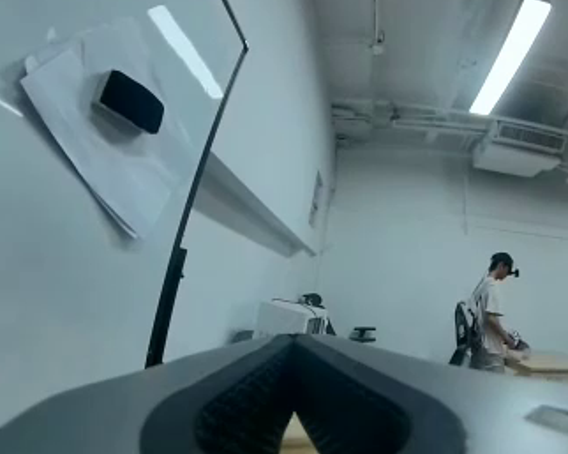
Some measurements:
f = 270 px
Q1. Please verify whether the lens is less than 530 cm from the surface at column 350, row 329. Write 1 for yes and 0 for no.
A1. 1

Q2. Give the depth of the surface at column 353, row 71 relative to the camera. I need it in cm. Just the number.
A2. 238

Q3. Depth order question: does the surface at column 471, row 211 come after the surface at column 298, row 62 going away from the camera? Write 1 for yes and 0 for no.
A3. 1

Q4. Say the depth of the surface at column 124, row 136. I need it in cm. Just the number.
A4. 37

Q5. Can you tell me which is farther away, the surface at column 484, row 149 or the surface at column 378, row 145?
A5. surface at column 378, row 145

